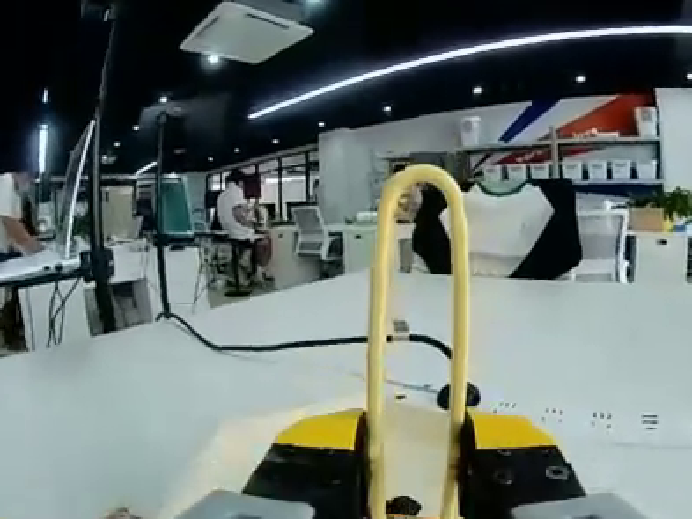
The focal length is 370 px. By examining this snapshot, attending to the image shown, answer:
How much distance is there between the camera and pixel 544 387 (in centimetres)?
29.6

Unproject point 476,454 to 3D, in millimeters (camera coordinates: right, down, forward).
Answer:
(29, 47, 75)

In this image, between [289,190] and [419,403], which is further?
[289,190]

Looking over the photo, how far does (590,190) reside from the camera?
378.2 cm

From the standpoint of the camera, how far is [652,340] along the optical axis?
337 millimetres

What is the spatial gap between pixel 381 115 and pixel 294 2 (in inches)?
121.69

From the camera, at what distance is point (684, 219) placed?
5.963 ft

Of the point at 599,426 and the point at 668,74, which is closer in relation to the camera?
the point at 599,426

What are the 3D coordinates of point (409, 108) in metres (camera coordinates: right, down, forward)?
(0.929, -2.365, 5.364)

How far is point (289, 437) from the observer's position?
0.286 ft

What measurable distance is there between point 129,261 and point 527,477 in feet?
7.22

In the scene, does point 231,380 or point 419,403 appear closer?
point 419,403

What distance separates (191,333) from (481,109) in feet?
17.70

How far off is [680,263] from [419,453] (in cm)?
248.5

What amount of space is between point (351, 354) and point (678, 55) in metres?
4.97

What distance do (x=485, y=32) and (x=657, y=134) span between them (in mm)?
2490

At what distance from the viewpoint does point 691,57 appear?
238.2cm

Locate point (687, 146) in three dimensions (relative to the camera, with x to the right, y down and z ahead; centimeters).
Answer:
(399.6, -134.7, 283.1)

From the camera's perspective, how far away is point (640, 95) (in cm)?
337.4

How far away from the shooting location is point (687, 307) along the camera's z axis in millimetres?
421

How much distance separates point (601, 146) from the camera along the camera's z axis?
3.68m

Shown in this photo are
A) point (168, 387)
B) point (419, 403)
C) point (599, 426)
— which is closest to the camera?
point (599, 426)

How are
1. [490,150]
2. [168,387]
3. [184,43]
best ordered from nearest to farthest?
[168,387] → [184,43] → [490,150]
